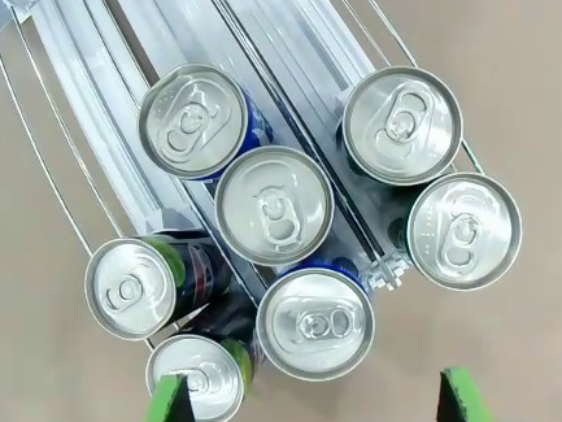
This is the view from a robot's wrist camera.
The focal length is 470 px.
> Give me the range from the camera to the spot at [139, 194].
about 0.350 m
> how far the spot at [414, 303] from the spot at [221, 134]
about 0.207 m
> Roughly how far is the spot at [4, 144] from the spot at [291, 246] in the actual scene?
about 0.317 m
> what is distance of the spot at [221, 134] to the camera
about 0.205 m
